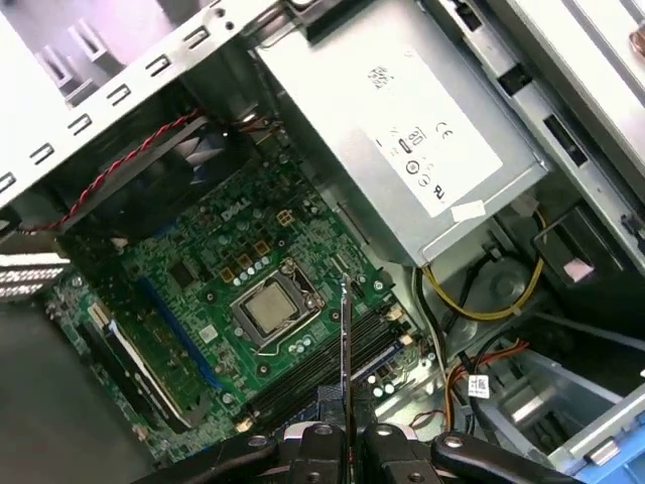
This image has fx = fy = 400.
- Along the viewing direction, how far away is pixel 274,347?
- Somewhere near 13.0 in.
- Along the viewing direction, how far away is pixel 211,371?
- Somewhere near 12.8 in.
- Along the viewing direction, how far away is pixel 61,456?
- Somewhere near 10.5 in.
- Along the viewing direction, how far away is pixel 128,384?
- Somewhere near 13.0 in.
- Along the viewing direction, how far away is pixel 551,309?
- Somewhere near 12.9 in.
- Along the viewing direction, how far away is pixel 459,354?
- Somewhere near 12.2 in.
